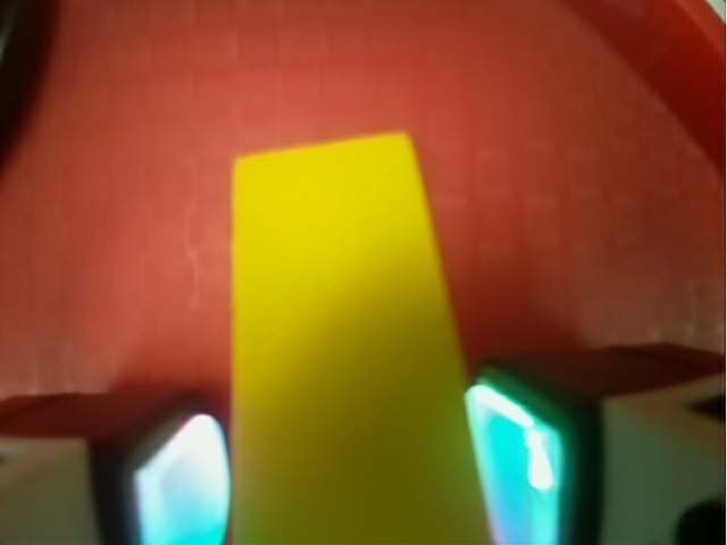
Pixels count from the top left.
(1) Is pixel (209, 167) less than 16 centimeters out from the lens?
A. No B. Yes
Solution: B.
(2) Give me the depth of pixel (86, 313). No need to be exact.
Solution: 7 centimeters
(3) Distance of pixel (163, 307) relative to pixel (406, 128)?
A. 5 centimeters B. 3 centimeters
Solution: A.
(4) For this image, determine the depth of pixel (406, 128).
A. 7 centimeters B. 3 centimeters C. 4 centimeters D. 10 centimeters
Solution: A.
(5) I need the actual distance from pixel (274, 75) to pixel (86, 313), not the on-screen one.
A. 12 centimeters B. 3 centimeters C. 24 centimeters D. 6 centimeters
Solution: D.
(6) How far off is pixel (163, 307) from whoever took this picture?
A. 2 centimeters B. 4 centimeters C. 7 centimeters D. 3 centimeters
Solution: C.
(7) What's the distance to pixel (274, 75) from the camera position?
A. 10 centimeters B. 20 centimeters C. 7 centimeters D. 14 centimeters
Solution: C.
